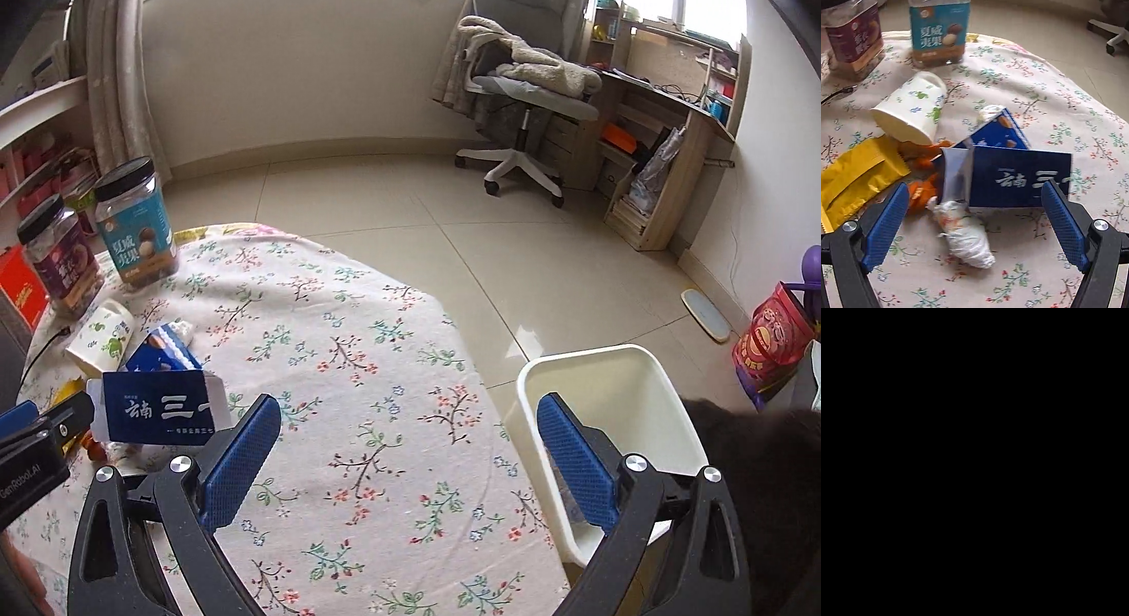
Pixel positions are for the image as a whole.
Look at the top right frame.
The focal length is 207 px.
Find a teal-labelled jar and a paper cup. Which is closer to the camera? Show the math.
Teal-labelled jar: pixel (940, 20), depth ≈ 27.8 cm
Paper cup: pixel (913, 113), depth ≈ 22.4 cm
Compare the depths: 22.4 < 27.8
Closer to the camera: paper cup
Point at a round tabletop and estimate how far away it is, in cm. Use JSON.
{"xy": [1063, 97], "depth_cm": 33.2}
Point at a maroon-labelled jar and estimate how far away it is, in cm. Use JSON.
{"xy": [852, 30], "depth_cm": 24.0}
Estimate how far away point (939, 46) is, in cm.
31.7
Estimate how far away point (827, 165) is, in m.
0.222
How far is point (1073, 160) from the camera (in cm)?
26.8
